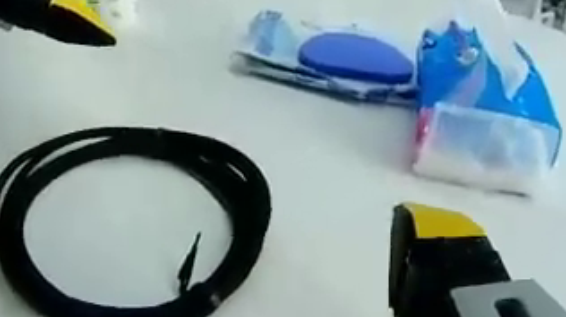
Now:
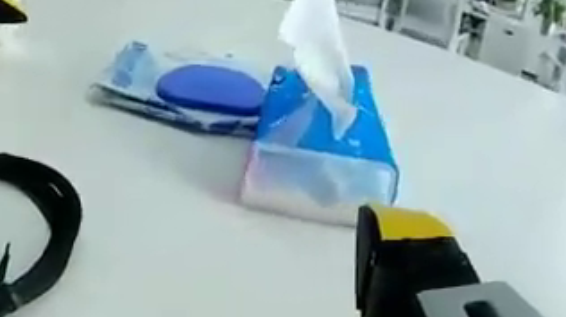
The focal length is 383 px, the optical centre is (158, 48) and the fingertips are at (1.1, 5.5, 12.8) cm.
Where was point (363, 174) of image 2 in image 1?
[527, 136]
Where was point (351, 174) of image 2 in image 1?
[515, 137]
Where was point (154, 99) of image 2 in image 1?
[302, 67]
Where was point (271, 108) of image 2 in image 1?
[429, 72]
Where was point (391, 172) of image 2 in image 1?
[554, 133]
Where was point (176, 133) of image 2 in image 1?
[330, 102]
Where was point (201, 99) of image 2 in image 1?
[349, 67]
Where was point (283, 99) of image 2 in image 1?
[436, 63]
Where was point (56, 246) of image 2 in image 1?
[245, 237]
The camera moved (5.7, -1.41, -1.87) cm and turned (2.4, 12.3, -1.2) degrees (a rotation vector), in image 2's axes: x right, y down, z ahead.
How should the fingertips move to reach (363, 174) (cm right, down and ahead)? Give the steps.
Same point in image 1: (527, 136)
Lens distortion: too large to triangulate
Depth ≈ 19.8 cm
Right of the camera ≈ 12.3 cm
Down from the camera ≈ 7.6 cm
Offset = (right, down, depth) - fingertips = (12.3, 7.6, 19.8) - (1.1, 5.5, 12.8) = (11.2, 2.1, 7.0) cm
Is that point where the fingertips would close? no
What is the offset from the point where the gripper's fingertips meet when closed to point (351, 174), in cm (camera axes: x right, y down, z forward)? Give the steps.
Same point in image 1: (515, 137)
Lens distortion: too large to triangulate
Depth ≈ 20.1 cm
Right of the camera ≈ 11.7 cm
Down from the camera ≈ 7.6 cm
Offset = (right, down, depth) - fingertips = (11.7, 7.6, 20.1) - (1.1, 5.5, 12.8) = (10.6, 2.1, 7.3) cm
Is that point where the fingertips would close? no
